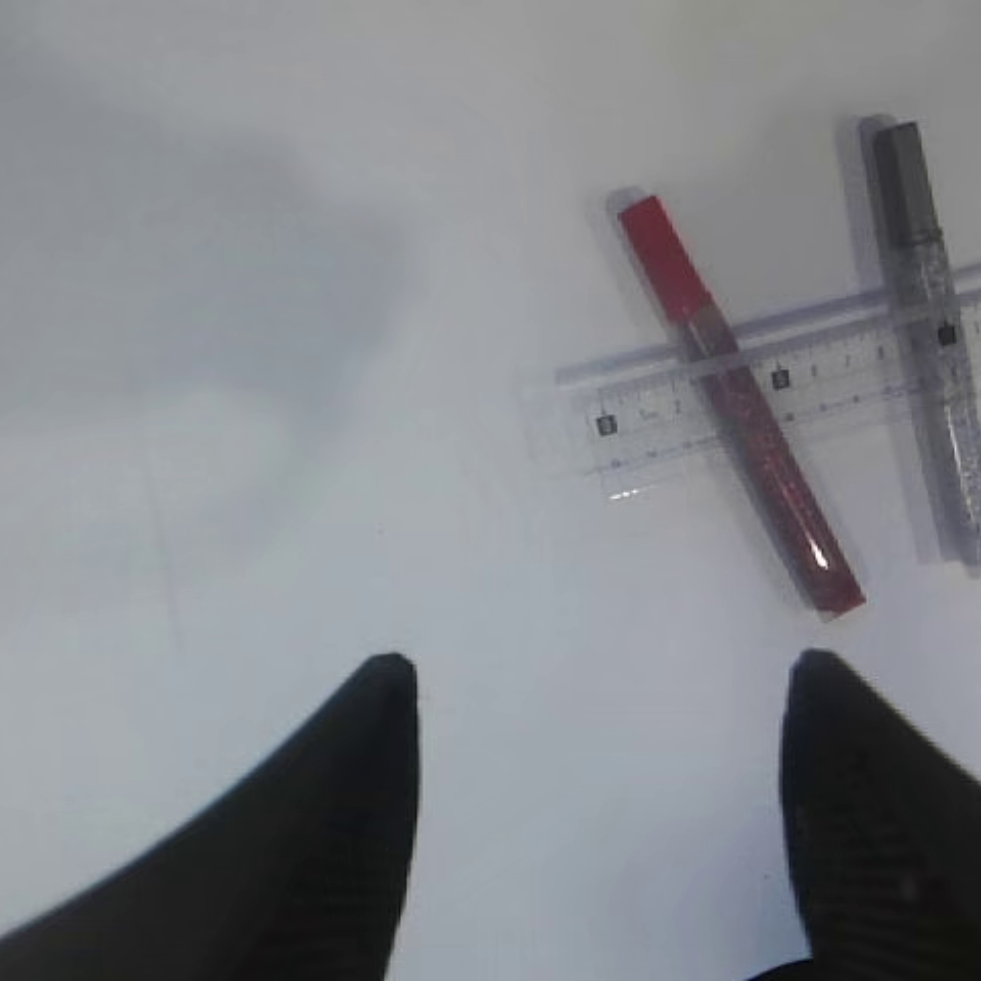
Q1. Is the gripper pointing at the ruler tightly enough, meaning within 3.4 cm?
A1. Nope

Q2. How deep is the ruler relative to the fingertips, in the gripper's pointing direction in cm? Leave out the unit.
A2. 17.4

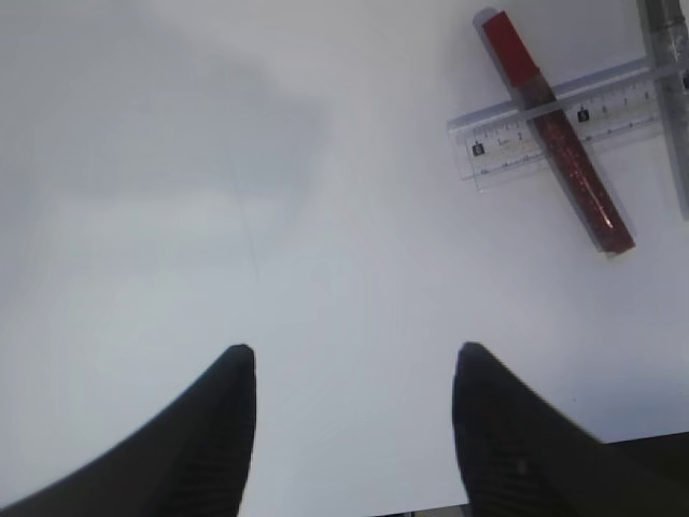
Q3. How deep is the ruler relative to the fingertips, in the gripper's pointing direction in cm? Leave out the unit.
A3. 15.5

